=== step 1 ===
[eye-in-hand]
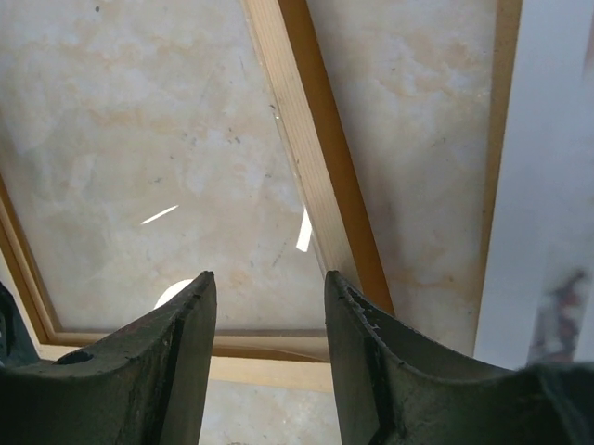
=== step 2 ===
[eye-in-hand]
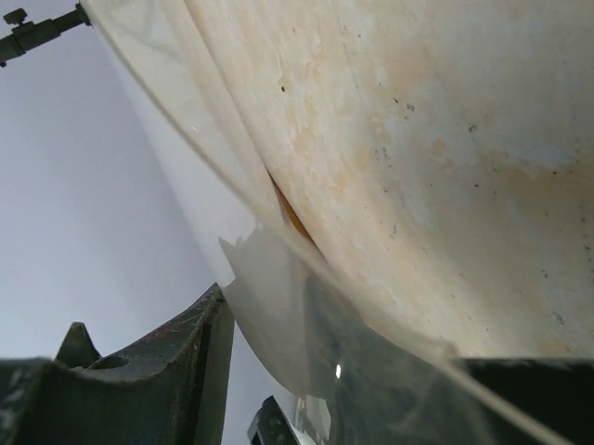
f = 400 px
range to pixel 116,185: 665mm.
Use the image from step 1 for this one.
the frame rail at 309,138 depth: 143mm.
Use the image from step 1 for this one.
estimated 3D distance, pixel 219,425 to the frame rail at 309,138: 205mm.
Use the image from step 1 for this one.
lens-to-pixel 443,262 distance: 148mm.
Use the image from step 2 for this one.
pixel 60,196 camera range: 647mm.
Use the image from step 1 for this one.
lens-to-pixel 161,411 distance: 74mm.
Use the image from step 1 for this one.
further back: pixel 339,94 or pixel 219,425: Pixel 219,425.
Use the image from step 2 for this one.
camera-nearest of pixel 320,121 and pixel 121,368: Pixel 121,368.
